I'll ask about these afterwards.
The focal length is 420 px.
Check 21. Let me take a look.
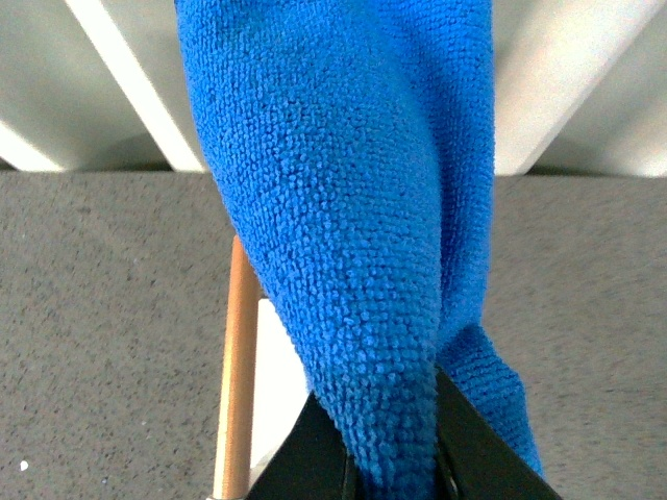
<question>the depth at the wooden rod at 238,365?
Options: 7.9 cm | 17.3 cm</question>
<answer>17.3 cm</answer>
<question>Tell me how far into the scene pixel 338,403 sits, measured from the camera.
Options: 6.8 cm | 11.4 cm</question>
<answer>6.8 cm</answer>
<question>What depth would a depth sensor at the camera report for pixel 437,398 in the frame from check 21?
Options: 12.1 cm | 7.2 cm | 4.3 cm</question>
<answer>7.2 cm</answer>
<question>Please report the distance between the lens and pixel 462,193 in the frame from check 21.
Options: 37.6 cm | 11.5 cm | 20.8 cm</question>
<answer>11.5 cm</answer>
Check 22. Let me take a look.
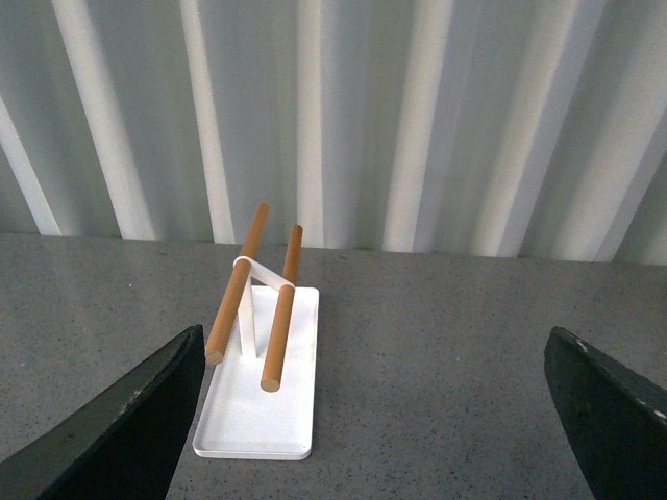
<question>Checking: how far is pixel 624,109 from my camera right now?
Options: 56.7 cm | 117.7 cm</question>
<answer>56.7 cm</answer>
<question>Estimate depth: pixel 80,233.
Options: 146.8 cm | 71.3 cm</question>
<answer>71.3 cm</answer>
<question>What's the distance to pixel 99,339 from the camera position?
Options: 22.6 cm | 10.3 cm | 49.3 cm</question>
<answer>49.3 cm</answer>
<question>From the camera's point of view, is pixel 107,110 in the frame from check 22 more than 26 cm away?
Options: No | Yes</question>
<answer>Yes</answer>
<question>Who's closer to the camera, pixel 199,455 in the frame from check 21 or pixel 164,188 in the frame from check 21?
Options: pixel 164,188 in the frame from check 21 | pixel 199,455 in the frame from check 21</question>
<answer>pixel 199,455 in the frame from check 21</answer>
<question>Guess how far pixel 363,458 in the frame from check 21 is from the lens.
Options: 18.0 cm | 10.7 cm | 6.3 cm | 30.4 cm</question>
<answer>6.3 cm</answer>
